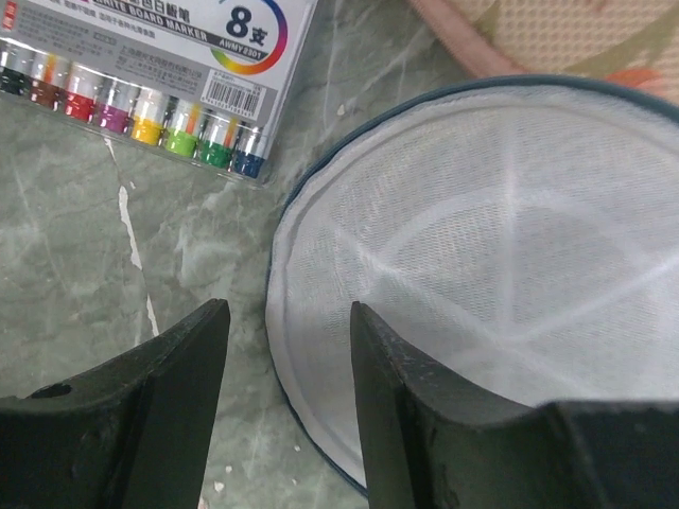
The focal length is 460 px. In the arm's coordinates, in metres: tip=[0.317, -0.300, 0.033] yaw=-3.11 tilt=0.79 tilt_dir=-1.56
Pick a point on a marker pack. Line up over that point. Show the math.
Marker pack: pixel (163, 73)
Where the gripper would land: (289, 303)
Gap right in the image ≈ -0.042 m
Gap up in the image ≈ 0.076 m
Image right, in the arm's axes = (cos(yaw), sin(yaw)) = (cos(-3.11), sin(-3.11)) = (-1.000, -0.032)
Image up, in the arm's axes = (-sin(yaw), cos(yaw)) = (0.032, -1.000)
Move = gap right * image right + gap up * image up = -0.042 * (-1.000, -0.032) + 0.076 * (0.032, -1.000) = (0.044, -0.075) m
Target = tip + move = (0.317, -0.300) + (0.044, -0.075) = (0.361, -0.375) m
Length of the move = sqrt(0.044^2 + (-0.075)^2) = 0.087 m
Lined up to begin with (within 0.02 m)? 0.087 >= 0.02, so no
